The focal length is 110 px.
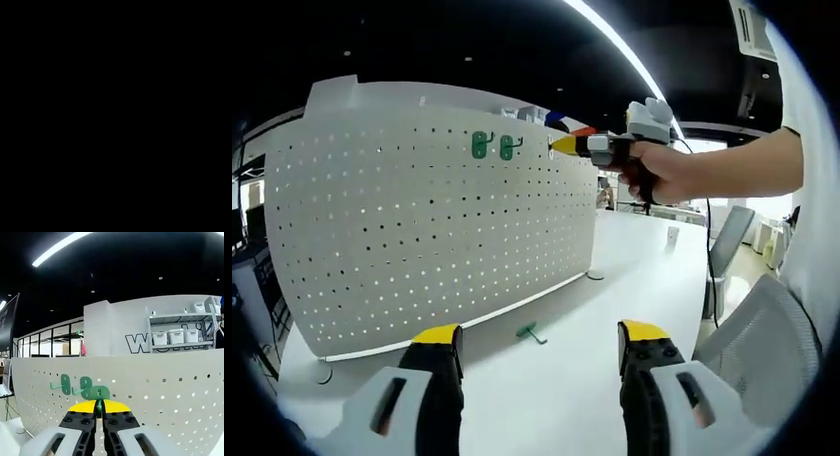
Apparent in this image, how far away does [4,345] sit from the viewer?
433 millimetres

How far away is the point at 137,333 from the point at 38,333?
452.3 centimetres

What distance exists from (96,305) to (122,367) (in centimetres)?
301.5

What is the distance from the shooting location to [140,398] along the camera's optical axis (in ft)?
0.500

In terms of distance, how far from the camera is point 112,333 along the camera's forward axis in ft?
9.255

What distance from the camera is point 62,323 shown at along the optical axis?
4068 millimetres

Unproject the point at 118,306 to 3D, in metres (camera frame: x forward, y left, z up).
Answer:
(2.881, -0.193, 0.994)

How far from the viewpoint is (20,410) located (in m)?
0.295

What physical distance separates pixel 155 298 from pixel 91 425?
299.7 cm

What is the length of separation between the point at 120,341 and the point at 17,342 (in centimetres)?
579.2

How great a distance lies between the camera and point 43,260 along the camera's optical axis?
1103mm

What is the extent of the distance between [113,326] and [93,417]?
2.844 metres

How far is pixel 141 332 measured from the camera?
2.607m

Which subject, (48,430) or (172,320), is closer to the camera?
(48,430)

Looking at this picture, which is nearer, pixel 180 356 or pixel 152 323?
pixel 180 356

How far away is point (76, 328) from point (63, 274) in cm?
223.5

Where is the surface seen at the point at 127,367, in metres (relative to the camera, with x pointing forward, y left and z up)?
(0.164, -0.025, -0.036)

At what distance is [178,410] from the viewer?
127 millimetres

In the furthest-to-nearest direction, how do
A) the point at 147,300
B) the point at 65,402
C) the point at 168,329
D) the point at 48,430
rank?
the point at 147,300 → the point at 168,329 → the point at 65,402 → the point at 48,430

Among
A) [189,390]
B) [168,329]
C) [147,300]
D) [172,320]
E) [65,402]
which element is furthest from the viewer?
[147,300]

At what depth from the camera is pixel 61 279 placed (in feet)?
6.674

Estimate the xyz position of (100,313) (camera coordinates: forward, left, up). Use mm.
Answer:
(2862, 300, 802)

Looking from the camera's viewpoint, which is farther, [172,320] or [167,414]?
[172,320]
